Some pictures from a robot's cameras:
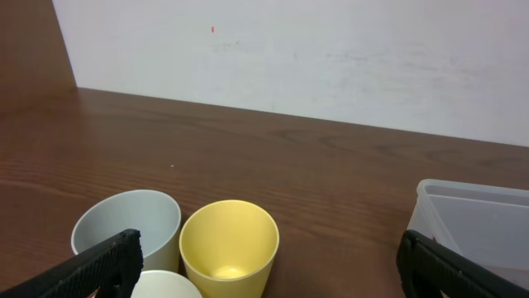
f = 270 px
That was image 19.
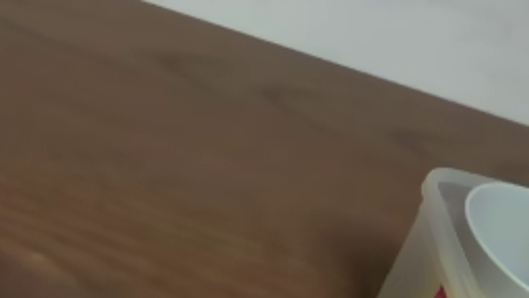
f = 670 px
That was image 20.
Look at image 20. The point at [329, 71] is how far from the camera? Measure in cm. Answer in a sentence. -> The point at [329, 71] is at a depth of 62.5 centimeters.
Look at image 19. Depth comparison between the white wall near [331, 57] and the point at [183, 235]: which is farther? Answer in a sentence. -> Ranking the white wall near [331, 57] and the point at [183, 235] by depth, the farther comes out as the white wall near [331, 57].
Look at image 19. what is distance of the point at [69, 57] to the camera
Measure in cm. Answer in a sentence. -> The distance between the lens and the point at [69, 57] is 62.9 centimeters.
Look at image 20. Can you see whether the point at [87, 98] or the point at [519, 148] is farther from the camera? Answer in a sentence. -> Of the point at [87, 98] and the point at [519, 148], the camera is farther from the point at [519, 148].
